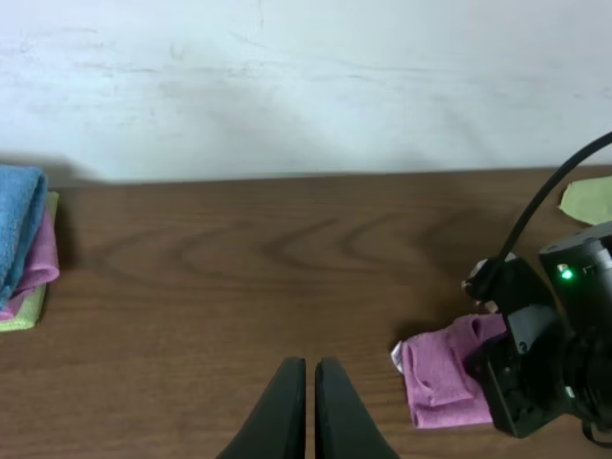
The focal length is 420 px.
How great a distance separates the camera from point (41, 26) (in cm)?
36.2

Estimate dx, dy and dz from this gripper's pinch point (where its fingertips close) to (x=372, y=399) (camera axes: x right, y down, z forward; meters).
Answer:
(0.071, 0.145, 0.337)

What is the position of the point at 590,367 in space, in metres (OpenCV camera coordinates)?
(0.178, 0.087, 0.255)

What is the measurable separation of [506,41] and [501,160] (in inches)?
8.56

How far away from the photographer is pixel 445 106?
52.6 cm

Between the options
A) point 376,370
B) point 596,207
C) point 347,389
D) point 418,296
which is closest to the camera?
point 347,389

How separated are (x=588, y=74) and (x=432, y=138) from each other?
0.207 m

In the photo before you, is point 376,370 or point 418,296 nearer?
point 376,370

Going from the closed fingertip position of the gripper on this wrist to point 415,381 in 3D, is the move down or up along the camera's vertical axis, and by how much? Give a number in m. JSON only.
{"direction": "down", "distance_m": 0.124}

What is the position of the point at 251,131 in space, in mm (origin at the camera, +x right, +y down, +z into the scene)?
(-66, -118, 504)

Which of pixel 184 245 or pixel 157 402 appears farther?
pixel 184 245

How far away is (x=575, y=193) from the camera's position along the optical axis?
1.988 feet

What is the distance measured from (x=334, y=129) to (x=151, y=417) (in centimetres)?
38.0

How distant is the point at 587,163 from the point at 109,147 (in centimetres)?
72.0

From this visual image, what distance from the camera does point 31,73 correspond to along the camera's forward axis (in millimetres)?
396

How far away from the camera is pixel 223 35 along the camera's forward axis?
0.399 meters

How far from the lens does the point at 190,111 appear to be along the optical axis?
46.4 cm

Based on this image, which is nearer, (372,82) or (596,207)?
(372,82)

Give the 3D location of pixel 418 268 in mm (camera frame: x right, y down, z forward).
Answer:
(142, 49, 520)

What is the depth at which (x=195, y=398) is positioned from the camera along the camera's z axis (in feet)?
1.325

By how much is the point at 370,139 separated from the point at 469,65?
146 mm

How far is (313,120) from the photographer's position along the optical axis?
0.506 m

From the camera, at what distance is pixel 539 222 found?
0.592 m

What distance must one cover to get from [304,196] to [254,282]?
0.448 feet

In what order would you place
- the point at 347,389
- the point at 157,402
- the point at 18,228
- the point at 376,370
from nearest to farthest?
the point at 347,389, the point at 18,228, the point at 157,402, the point at 376,370

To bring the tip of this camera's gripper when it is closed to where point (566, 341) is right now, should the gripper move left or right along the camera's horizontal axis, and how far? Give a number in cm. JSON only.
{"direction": "right", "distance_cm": 18.4}

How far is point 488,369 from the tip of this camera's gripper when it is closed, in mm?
272
